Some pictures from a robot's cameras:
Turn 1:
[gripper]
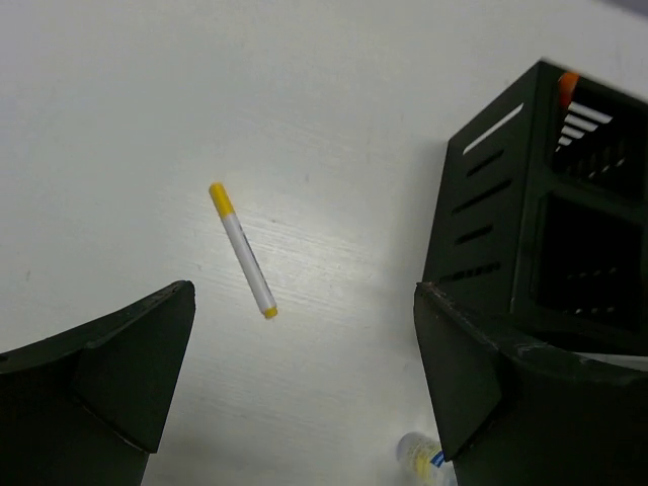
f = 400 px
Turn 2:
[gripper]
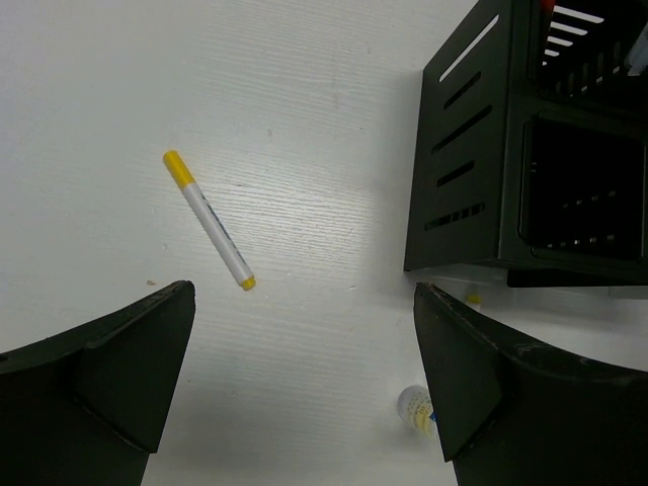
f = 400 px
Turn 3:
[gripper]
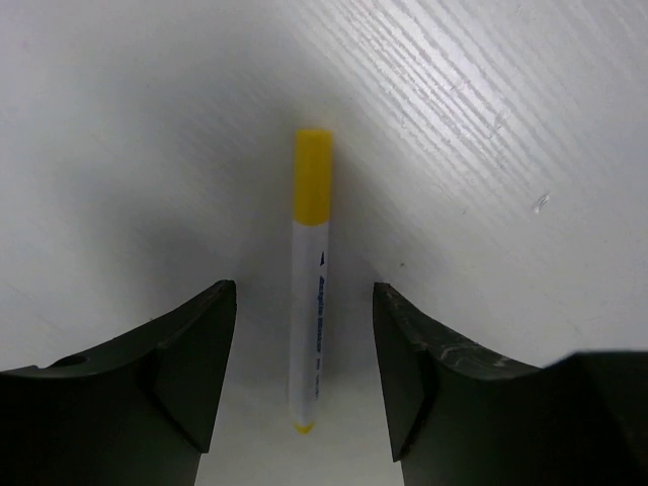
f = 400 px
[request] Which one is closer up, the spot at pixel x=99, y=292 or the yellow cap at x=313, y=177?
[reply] The yellow cap at x=313, y=177
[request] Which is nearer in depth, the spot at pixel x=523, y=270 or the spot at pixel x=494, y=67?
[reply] The spot at pixel x=494, y=67
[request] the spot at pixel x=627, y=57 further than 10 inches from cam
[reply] No
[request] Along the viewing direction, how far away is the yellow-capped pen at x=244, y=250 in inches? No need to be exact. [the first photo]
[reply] 13 inches
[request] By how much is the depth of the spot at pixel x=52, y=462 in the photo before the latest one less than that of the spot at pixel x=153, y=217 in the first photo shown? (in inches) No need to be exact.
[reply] 10 inches
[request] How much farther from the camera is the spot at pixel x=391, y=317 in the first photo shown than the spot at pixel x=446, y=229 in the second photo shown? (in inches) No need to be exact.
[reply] 3 inches
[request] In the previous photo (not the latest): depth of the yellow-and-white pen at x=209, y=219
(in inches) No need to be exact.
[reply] 12 inches
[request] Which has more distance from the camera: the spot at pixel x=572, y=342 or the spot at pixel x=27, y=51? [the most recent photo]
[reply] The spot at pixel x=572, y=342
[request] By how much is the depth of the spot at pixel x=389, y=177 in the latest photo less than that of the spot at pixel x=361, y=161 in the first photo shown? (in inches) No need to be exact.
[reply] 10 inches
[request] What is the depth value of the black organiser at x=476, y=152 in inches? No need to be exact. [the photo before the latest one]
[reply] 10 inches
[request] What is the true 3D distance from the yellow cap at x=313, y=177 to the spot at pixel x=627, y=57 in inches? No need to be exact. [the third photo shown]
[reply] 4 inches
